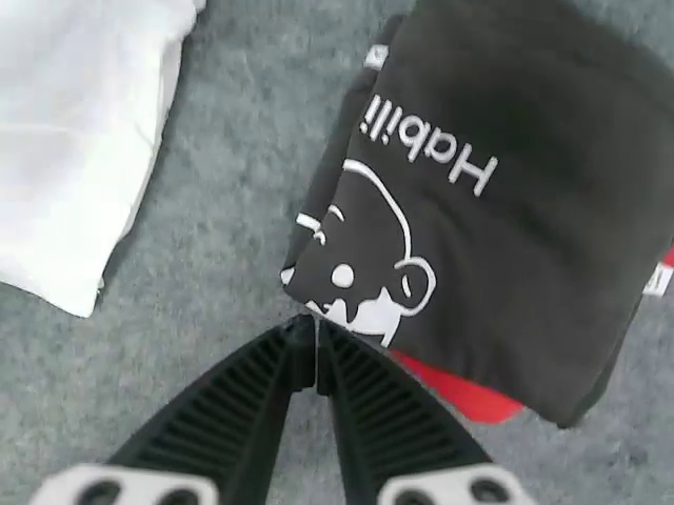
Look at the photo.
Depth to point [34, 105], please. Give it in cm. 23.7 cm
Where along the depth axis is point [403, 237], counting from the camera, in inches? 8.8 in
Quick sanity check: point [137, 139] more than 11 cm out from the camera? Yes
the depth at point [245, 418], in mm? 94 mm
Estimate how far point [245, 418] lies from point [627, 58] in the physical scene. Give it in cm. 21.2 cm
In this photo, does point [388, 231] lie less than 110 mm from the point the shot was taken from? No
